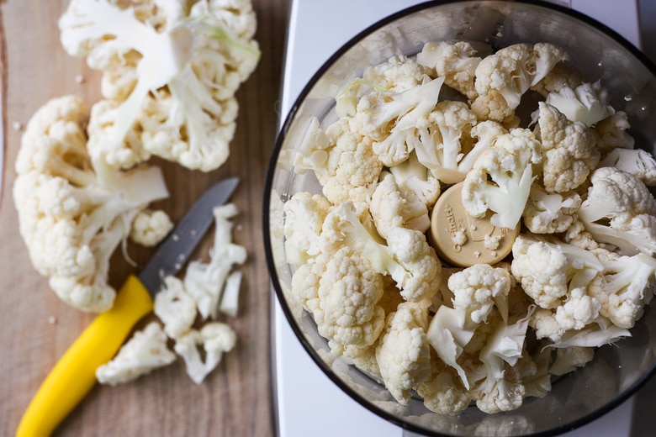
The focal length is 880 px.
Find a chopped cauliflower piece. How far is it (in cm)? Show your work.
Position in the image: (137, 357)
Opposite edges: (98, 381), (166, 338)
Span in pixels = √((166 - 98)² + (381 - 338)²) = 80 px
True span ≈ 4.6 cm
Distance from the camera = focal length × true span / span in pixels = 880 × 4.6 / 80 = 50.6 cm
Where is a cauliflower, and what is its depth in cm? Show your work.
Position in the image: (74, 205)
Opposite edges: (55, 99), (94, 311)
Span in pixels = √((94 - 55)² + (311 - 99)²) = 216 px
True span ≈ 12.2 cm
Distance from the camera = focal length × true span / span in pixels = 880 × 12.2 / 216 = 49.7 cm
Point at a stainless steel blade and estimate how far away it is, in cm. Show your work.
Position in the image: (186, 236)
Opposite edges: (145, 286), (231, 177)
Span in pixels = √((231 - 145)² + (286 - 177)²) = 139 px
True span ≈ 8.1 cm
Distance from the camera = focal length × true span / span in pixels = 880 × 8.1 / 139 = 51.3 cm
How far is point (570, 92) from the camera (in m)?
0.392
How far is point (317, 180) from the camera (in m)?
0.419
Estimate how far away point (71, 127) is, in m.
0.496
